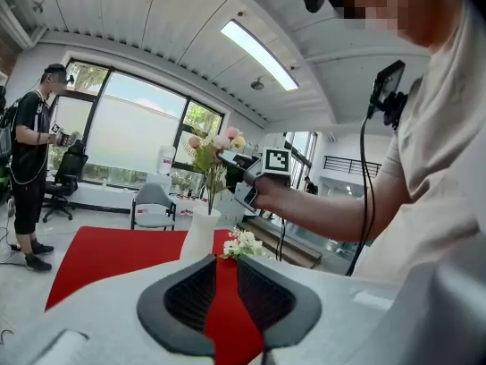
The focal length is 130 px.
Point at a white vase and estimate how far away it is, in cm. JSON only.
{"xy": [199, 241], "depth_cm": 34.5}
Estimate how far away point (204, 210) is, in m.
0.38
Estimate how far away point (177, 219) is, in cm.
257.1
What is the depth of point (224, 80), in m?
2.23
